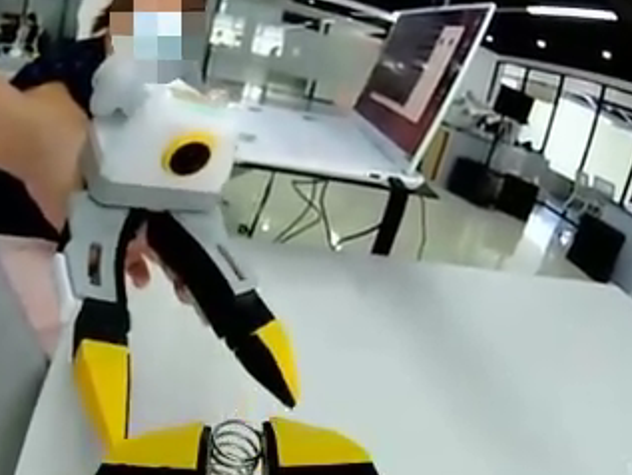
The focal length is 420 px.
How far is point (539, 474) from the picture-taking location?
12.48 inches

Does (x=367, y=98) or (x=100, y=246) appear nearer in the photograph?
(x=100, y=246)

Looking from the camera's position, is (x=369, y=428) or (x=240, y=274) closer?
(x=240, y=274)

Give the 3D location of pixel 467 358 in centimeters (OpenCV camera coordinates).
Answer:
(18.6, 14.0, 47.0)

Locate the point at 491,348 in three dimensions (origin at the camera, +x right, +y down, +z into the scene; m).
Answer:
(0.235, 0.140, 0.507)

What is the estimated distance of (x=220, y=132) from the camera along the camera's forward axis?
0.204m

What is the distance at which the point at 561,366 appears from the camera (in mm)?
513

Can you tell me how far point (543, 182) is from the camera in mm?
5241

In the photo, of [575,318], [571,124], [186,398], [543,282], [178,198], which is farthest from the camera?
[571,124]

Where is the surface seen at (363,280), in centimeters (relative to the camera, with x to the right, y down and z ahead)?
(6.7, 5.8, 58.0)

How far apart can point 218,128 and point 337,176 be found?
1.027 feet

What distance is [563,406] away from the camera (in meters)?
0.427

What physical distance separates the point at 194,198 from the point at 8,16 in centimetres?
617.7

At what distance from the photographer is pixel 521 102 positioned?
173.84 inches

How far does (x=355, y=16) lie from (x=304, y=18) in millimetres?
736

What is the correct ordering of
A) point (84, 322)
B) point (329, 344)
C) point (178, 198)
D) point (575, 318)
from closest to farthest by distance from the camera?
point (84, 322), point (178, 198), point (329, 344), point (575, 318)

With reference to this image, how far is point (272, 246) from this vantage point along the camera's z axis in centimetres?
59.8

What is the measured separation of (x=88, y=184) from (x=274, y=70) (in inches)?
222.27

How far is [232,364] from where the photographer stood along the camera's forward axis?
1.159ft

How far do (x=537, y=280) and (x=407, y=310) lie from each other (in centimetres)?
44.4

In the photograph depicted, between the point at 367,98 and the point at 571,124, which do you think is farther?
the point at 571,124

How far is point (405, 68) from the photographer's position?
0.625 meters

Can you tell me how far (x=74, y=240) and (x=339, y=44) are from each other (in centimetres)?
591.4
